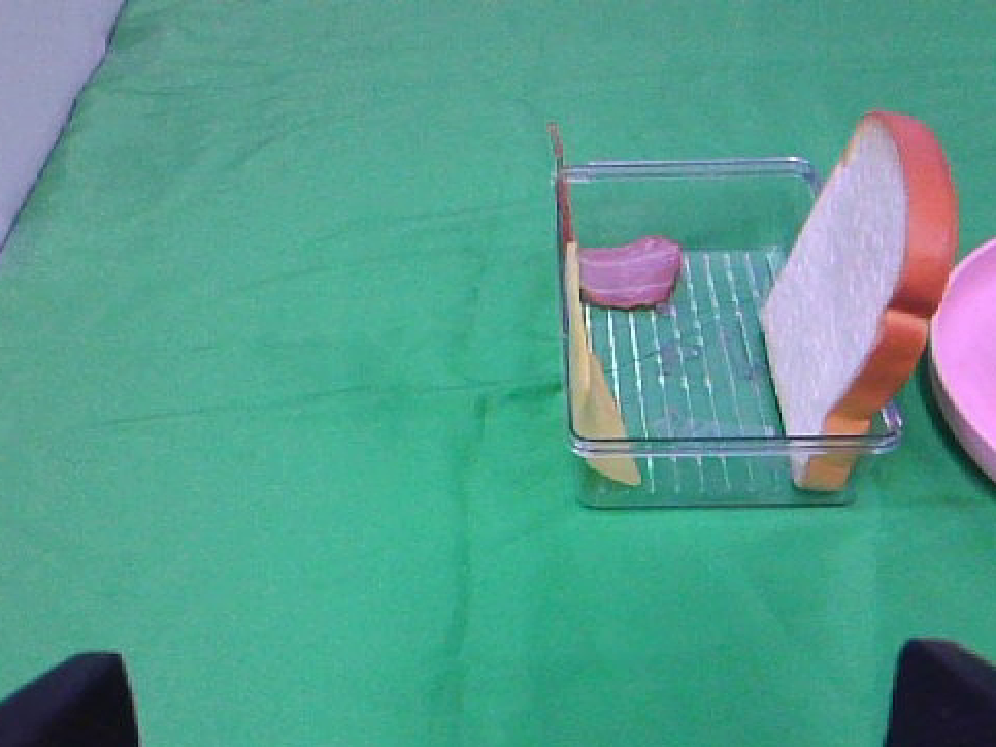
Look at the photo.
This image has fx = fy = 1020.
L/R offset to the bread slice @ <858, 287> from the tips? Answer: 140 mm right, roughly.
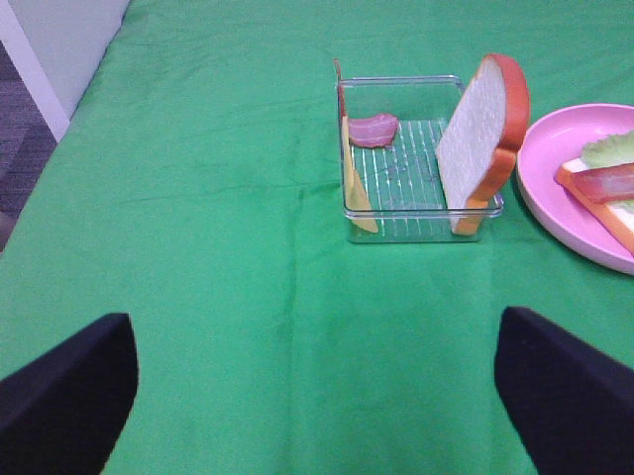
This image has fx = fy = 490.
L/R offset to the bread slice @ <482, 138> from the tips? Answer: 140 mm right, roughly.
